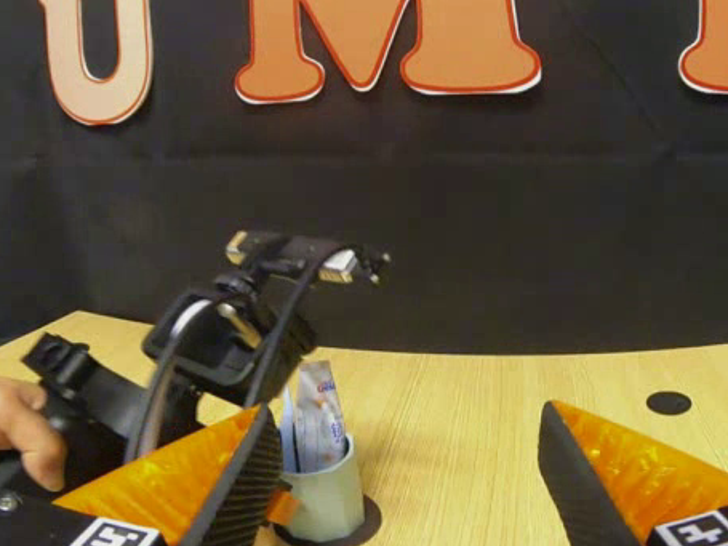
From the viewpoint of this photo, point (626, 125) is 18in away.
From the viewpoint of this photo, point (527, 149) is 20in away.
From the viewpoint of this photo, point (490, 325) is 24in away.
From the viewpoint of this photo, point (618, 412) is 18in away.
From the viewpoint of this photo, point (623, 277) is 21in away.
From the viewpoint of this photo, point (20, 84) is 28in away.
